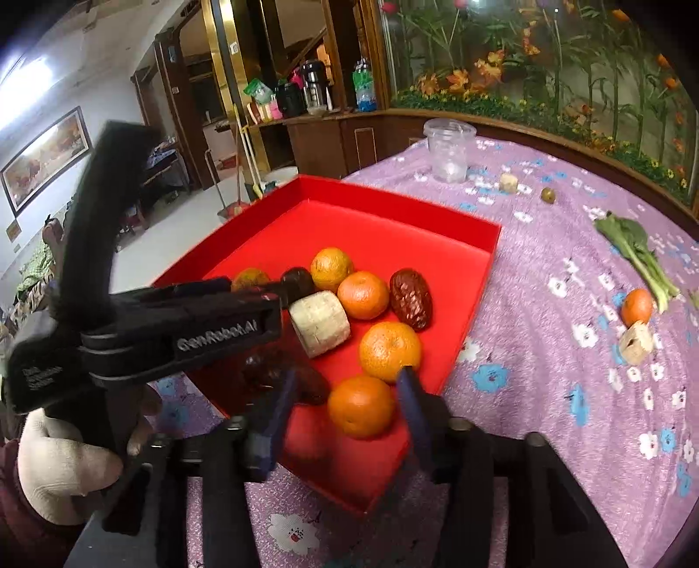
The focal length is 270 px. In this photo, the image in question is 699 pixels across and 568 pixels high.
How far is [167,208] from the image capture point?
287.9cm

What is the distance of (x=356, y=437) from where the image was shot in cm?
12.5

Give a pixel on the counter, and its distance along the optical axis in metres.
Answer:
[546,350], 0.148 metres

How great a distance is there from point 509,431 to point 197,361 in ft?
0.524

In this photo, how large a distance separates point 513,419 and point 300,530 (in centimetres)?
13.3

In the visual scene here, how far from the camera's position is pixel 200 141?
2.728 m

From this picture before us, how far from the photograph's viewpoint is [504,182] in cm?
30.8

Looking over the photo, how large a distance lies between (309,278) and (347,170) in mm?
1437

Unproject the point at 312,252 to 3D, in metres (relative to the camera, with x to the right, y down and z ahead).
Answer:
(-0.031, -0.046, 0.244)

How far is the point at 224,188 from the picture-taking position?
2781 millimetres

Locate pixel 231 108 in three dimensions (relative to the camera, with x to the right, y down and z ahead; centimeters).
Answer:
(-91.8, -155.7, 159.8)

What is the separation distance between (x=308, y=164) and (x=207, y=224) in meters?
1.207

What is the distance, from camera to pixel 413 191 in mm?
333

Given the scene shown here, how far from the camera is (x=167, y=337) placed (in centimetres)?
7.6

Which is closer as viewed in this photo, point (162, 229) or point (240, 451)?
point (240, 451)

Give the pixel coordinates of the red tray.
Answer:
[481, 280]

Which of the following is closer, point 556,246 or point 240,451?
point 240,451

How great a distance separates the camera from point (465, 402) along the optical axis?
13.9 cm

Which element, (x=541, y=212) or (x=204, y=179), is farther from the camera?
(x=204, y=179)
